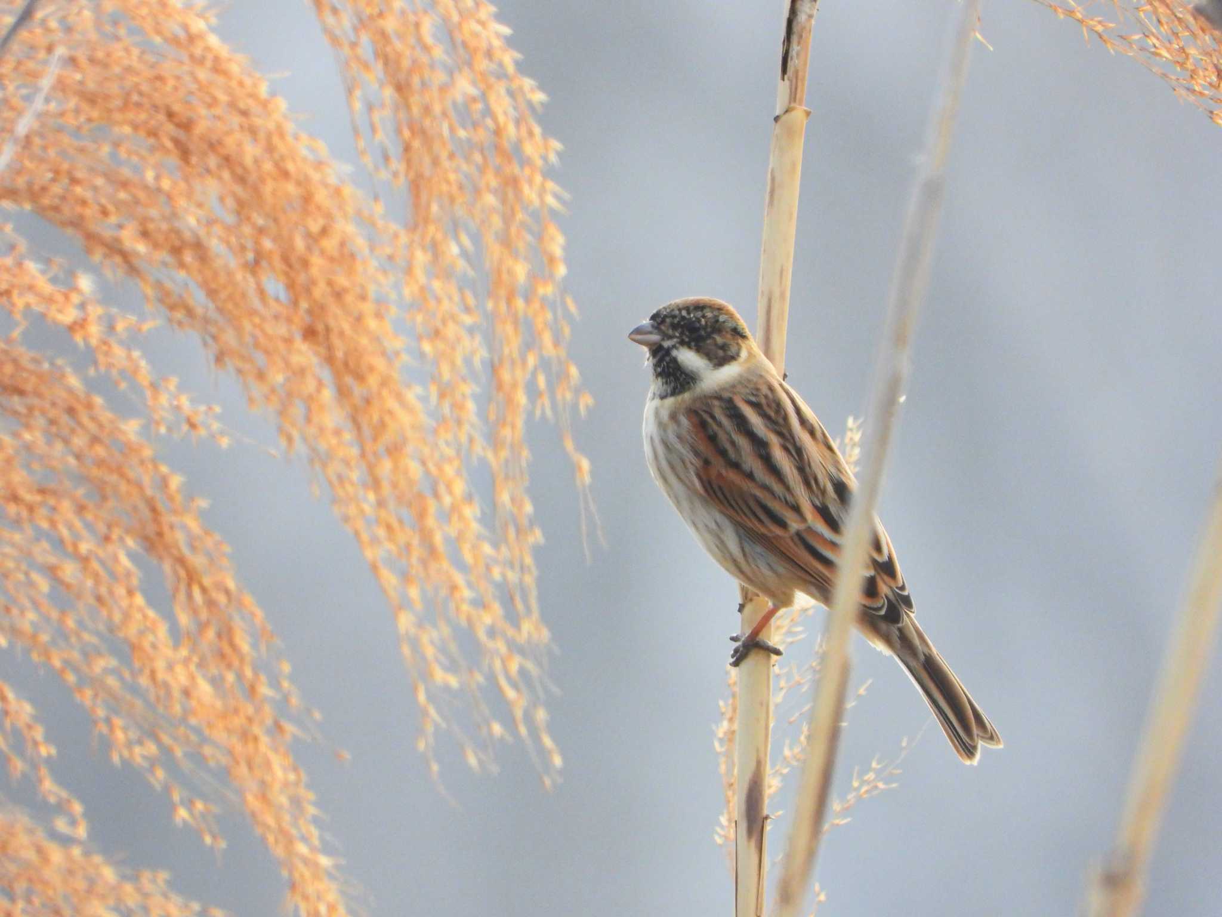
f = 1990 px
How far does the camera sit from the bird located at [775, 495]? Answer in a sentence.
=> The range from the camera to the bird located at [775, 495] is 50.3 centimeters.
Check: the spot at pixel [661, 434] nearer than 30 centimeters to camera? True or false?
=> False
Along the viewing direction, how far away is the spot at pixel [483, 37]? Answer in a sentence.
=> The image puts the spot at pixel [483, 37] at a depth of 40.8 centimeters.
